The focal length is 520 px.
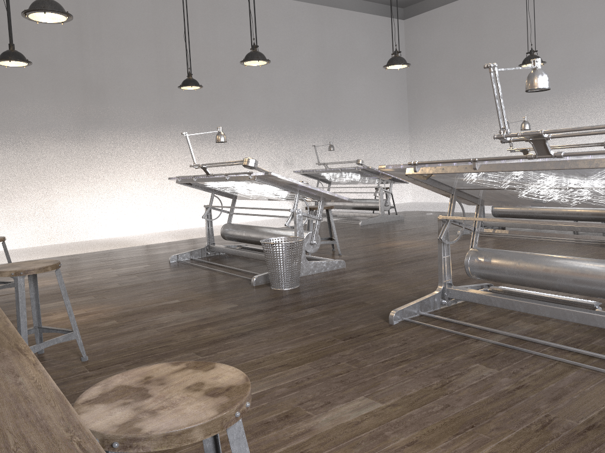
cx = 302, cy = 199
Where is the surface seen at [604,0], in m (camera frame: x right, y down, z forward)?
(5.14, -3.39, 8.91)

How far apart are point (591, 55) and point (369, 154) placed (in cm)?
470

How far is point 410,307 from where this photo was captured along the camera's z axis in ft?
10.2

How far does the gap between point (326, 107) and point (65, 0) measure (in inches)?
208

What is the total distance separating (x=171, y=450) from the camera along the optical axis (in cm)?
174

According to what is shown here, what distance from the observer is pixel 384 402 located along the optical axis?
2.00 metres

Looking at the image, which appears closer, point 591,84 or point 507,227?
point 507,227

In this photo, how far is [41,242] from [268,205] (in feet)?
13.4

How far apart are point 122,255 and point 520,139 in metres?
5.19

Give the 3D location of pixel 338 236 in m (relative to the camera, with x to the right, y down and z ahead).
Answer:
(0.48, 0.50, 7.02)

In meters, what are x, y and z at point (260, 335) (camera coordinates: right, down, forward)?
(-0.24, 0.76, 2.91)

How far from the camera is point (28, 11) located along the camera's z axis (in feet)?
11.0

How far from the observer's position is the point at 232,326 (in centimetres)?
313

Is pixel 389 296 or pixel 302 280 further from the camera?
pixel 302 280

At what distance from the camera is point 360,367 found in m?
2.37

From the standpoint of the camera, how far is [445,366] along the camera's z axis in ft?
7.62

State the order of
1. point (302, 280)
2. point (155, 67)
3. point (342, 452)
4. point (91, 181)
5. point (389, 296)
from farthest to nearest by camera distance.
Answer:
point (155, 67) → point (91, 181) → point (302, 280) → point (389, 296) → point (342, 452)

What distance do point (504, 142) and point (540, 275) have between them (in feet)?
3.00

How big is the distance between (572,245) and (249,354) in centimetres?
404

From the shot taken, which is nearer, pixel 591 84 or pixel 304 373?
pixel 304 373

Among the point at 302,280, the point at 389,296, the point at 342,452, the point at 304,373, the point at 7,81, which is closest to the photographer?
the point at 342,452

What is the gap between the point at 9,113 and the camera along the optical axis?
760 centimetres

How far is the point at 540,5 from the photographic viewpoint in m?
9.79
